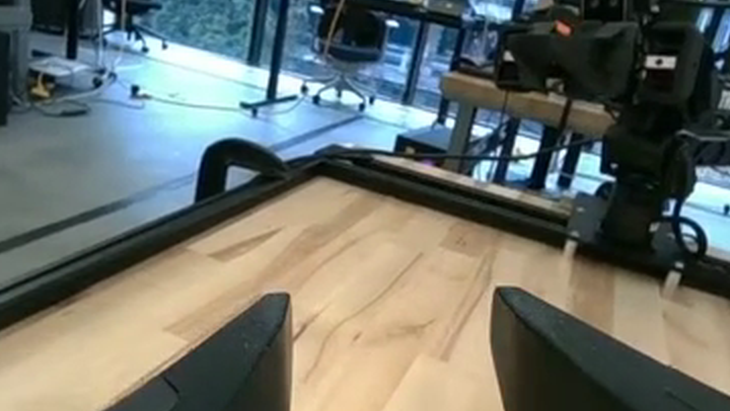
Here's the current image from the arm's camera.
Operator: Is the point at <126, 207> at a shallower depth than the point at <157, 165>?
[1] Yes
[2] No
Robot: [1] Yes
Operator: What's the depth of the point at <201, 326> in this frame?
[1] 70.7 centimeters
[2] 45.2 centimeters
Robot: [2] 45.2 centimeters
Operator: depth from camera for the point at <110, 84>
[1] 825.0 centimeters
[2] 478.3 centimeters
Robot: [2] 478.3 centimeters
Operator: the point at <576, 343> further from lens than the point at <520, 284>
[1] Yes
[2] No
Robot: [2] No
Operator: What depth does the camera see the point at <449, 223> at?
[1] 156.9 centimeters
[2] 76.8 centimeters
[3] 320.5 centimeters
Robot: [2] 76.8 centimeters
